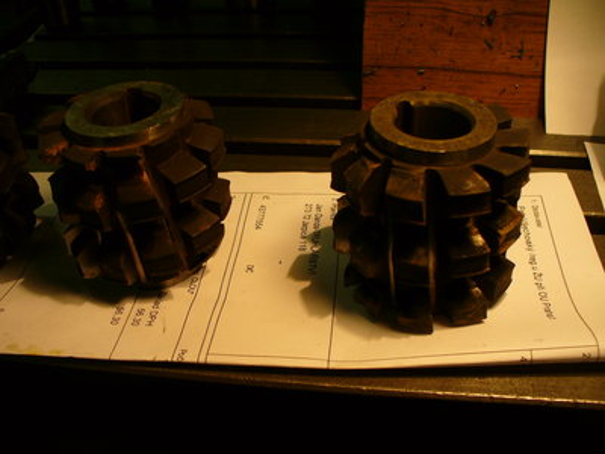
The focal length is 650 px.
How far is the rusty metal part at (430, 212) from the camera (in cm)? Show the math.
Edge pixels: (430, 92), (430, 334)
Real size across the line of sight ≈ 8.4 cm
Size in the image = 334 - 92 = 242 px
Depth = focal length · real size / size in the image = 650 · 8.4 / 242 = 22.6 cm
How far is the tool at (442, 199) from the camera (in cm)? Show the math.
Edge pixels: (430, 92), (430, 333)
Real size across the line of sight ≈ 8.4 cm
Size in the image = 333 - 92 = 241 px
Depth = focal length · real size / size in the image = 650 · 8.4 / 241 = 22.7 cm
